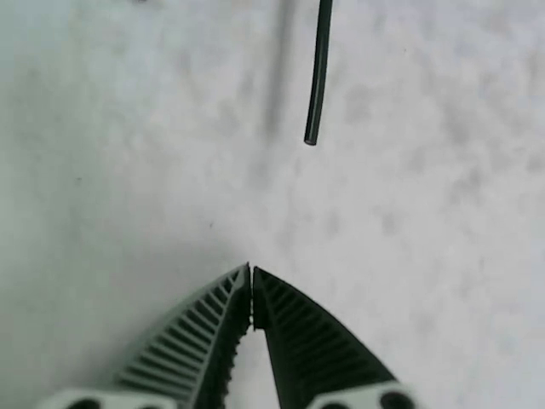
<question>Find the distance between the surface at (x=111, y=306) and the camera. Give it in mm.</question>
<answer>135mm</answer>
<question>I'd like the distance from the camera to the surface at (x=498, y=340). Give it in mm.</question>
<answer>135mm</answer>
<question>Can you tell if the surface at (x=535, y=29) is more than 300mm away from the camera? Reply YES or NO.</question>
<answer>NO</answer>
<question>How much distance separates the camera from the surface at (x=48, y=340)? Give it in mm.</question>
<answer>133mm</answer>
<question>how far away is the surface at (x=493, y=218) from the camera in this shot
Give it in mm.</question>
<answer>136mm</answer>
